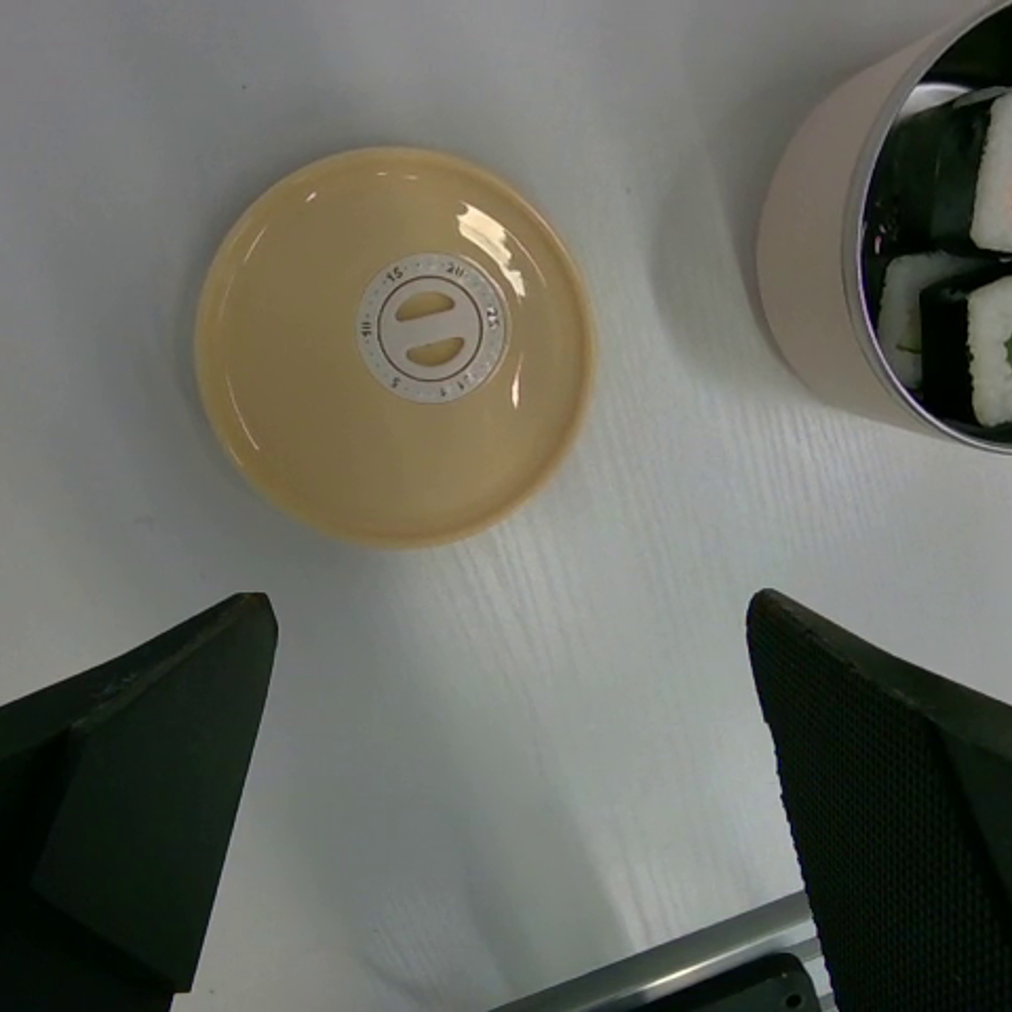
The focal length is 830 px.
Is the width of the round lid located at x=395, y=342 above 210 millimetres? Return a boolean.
False
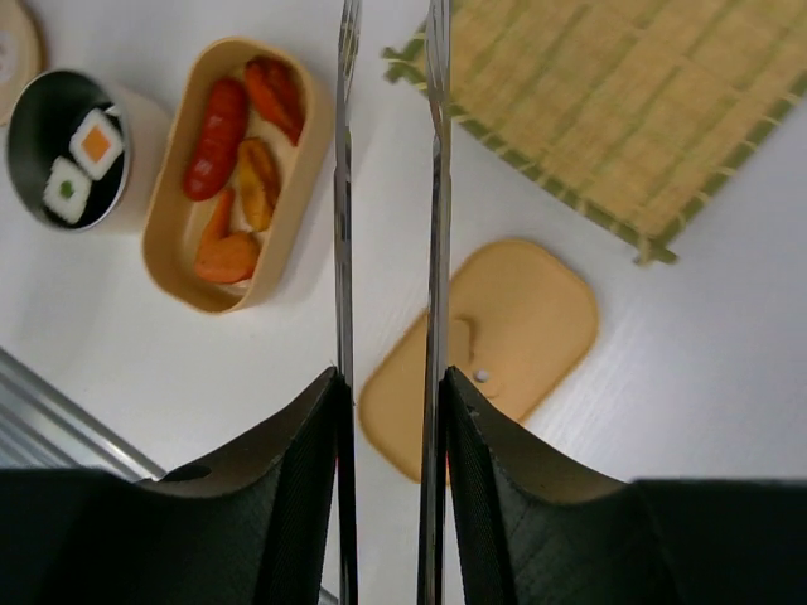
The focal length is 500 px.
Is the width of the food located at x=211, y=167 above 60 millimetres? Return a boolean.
False
